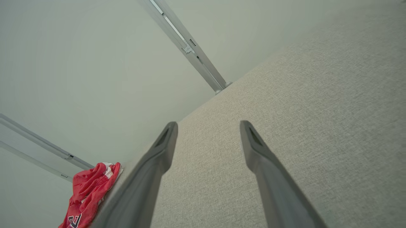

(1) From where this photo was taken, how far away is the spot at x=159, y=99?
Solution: Roughly 80.1 cm
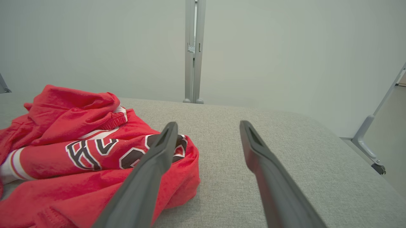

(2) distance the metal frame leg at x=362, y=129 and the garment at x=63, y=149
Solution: Roughly 126.7 cm
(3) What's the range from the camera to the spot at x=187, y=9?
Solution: Roughly 60.9 cm
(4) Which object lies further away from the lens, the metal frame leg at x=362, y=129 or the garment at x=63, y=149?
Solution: The metal frame leg
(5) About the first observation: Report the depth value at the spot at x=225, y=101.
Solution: Roughly 39.5 cm
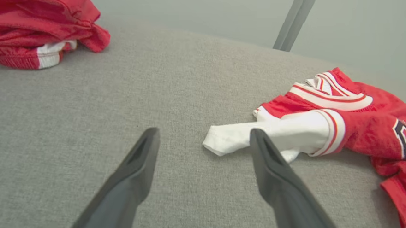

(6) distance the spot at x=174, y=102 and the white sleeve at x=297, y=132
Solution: Roughly 13.3 cm
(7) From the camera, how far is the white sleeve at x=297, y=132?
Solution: Roughly 21.1 cm
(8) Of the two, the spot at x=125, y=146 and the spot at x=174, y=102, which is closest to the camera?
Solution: The spot at x=125, y=146
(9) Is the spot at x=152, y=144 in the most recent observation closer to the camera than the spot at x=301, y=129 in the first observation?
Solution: Yep
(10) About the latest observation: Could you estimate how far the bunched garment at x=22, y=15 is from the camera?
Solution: Roughly 23.3 cm
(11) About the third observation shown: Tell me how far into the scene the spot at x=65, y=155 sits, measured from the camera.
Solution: Roughly 18.5 cm
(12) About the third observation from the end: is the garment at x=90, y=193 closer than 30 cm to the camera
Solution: Nope
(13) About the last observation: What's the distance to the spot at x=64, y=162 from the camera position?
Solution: Roughly 18.0 cm
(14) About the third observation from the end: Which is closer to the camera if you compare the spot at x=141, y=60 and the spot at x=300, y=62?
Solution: The spot at x=300, y=62
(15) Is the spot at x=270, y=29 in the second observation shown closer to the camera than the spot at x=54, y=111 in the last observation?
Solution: Nope
